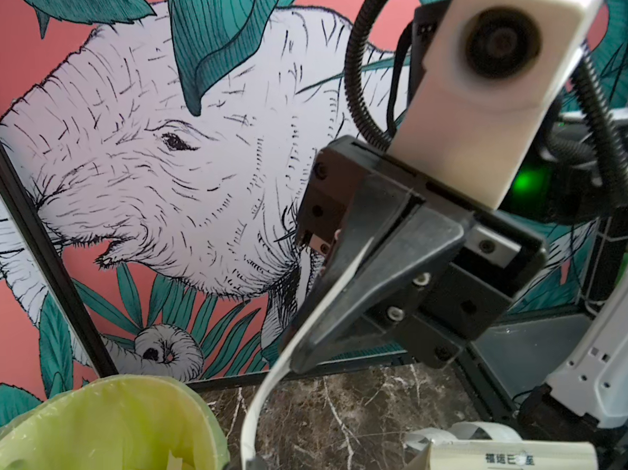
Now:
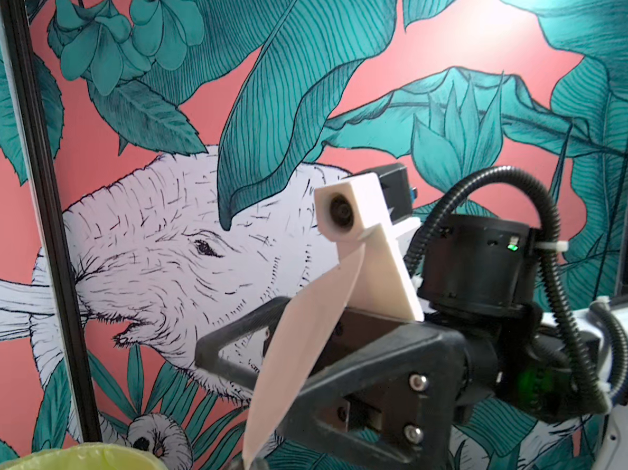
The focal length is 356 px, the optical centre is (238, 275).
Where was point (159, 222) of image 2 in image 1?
[115, 120]
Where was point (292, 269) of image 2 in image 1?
[279, 149]
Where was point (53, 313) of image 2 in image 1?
[22, 248]
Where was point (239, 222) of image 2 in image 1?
[210, 103]
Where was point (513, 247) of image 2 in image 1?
moved
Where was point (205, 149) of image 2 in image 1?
[151, 9]
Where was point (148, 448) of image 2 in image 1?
[158, 356]
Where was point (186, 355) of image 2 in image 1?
[177, 264]
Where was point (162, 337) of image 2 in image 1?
[148, 250]
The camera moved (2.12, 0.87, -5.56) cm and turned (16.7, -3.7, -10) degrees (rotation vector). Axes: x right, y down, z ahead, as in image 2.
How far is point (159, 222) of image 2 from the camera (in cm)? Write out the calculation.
Match in image 1: (115, 120)
Lens distortion: small, but non-square pixels can throw off triangulation
Estimated depth ≈ 70.2 cm
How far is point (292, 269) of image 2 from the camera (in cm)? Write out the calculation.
Match in image 1: (279, 149)
Lens distortion: small, but non-square pixels can throw off triangulation
Estimated depth ≈ 66.5 cm
